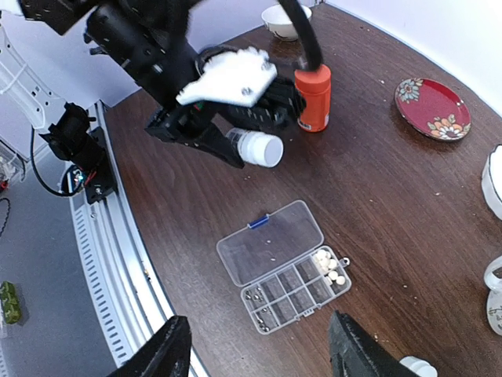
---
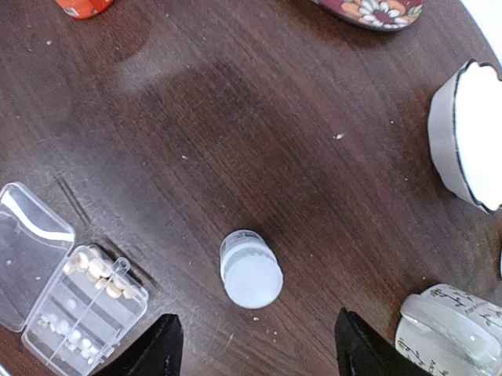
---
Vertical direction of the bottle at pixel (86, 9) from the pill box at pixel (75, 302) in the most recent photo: up
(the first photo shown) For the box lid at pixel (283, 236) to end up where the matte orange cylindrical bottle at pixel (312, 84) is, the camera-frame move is 4.0 centimeters to the right, 20.5 centimeters up and 1.6 centimeters back.
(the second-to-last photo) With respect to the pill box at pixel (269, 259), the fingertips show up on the left side of the frame.
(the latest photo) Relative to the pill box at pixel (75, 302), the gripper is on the right.
